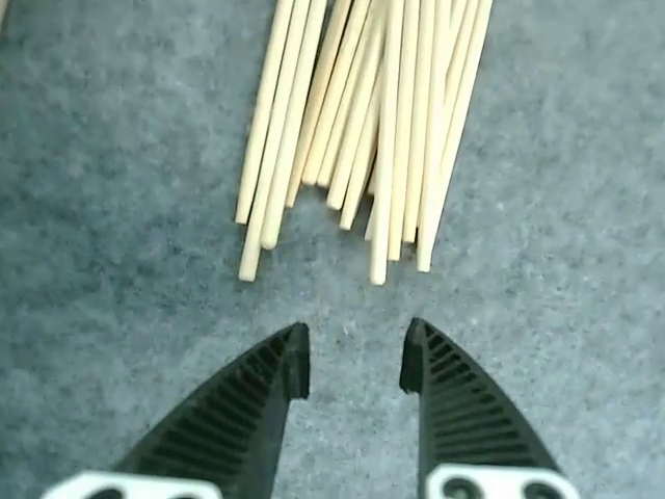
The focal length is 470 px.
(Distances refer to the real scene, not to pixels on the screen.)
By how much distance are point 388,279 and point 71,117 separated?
121 mm

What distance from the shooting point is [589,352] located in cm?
18.2

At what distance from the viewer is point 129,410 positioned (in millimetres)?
154

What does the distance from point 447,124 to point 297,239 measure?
6.9 cm

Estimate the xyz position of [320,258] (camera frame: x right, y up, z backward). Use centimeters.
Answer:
(-0.9, -0.3, -16.8)

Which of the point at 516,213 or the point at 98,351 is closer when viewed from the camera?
the point at 98,351

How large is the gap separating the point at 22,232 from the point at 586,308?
203 mm

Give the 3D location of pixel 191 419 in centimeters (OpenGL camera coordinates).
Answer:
(-2.9, -3.2, -9.0)

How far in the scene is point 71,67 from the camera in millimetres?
158

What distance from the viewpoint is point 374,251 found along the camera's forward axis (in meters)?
0.158

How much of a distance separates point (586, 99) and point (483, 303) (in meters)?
0.093

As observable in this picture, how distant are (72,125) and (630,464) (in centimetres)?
23.8

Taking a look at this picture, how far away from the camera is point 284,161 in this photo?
6.34 inches

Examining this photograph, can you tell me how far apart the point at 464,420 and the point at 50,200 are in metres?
0.144

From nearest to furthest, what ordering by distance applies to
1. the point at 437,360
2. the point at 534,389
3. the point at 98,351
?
the point at 437,360
the point at 98,351
the point at 534,389

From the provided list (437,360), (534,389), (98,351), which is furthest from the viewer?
(534,389)

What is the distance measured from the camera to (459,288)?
0.175 meters

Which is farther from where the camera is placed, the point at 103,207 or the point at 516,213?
the point at 516,213

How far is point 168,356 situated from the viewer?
0.157m

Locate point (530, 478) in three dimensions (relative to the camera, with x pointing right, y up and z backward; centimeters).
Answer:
(2.9, -3.6, -7.4)

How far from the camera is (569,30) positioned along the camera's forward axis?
0.623ft

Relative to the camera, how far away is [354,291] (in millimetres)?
169
